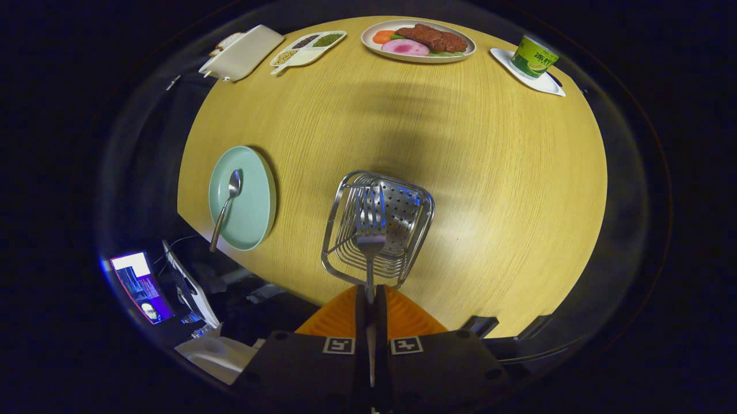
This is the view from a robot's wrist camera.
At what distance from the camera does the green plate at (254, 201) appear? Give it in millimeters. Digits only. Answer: 285
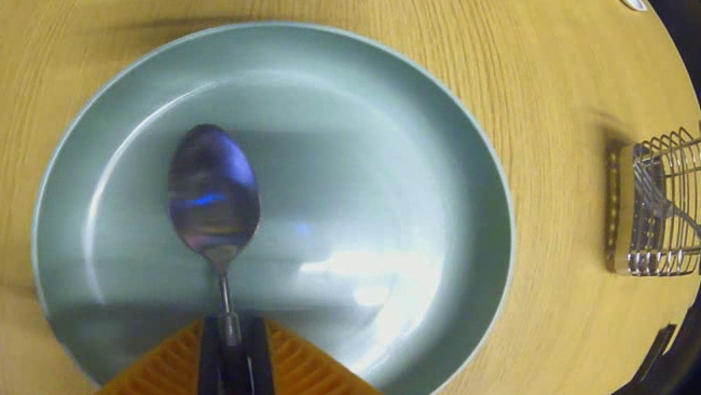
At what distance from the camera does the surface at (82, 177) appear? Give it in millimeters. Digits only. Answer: 118
